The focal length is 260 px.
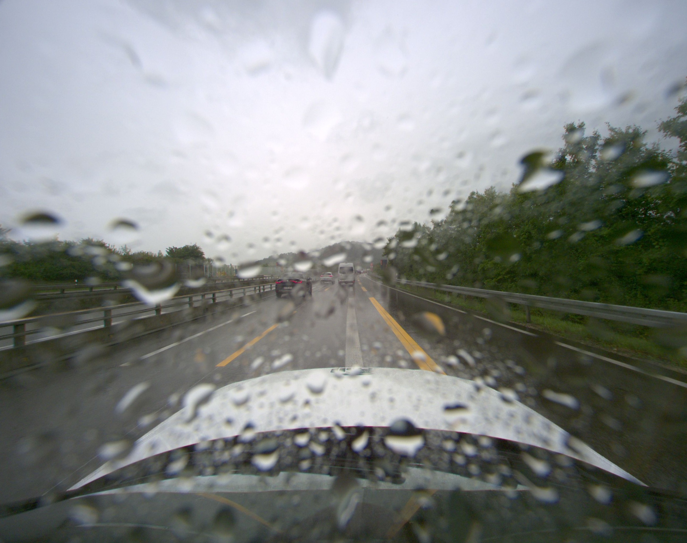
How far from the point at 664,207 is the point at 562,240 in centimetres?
324

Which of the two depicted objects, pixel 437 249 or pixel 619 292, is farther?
pixel 437 249

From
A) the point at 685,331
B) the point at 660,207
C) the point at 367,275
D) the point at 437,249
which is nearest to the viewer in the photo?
the point at 685,331

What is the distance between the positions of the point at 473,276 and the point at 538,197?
307 inches

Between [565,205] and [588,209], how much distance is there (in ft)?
3.78

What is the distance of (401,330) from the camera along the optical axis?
21.2 ft

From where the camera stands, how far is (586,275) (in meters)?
9.12

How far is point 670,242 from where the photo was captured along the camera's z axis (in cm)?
652

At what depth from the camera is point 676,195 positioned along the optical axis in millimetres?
6612

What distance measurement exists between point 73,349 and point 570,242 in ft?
50.4

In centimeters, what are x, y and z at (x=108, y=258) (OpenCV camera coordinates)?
(-4024, -184, 4310)

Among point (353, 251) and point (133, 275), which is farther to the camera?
point (353, 251)

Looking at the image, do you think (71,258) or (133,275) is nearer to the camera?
(71,258)

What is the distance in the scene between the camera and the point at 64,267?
34350 mm

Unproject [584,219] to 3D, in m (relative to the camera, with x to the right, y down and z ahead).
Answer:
(8.69, -1.84, 9.47)

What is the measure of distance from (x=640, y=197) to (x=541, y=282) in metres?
4.66

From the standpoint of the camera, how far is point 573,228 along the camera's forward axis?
9990 millimetres

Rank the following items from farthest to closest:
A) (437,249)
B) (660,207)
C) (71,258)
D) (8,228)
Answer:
(71,258), (8,228), (437,249), (660,207)

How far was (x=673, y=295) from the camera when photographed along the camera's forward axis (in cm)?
724

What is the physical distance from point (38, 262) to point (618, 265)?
177 ft

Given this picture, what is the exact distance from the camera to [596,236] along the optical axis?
31.0ft

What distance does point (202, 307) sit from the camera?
947 centimetres

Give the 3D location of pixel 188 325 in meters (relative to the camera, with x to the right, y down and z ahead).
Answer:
(-5.36, 1.84, 8.62)
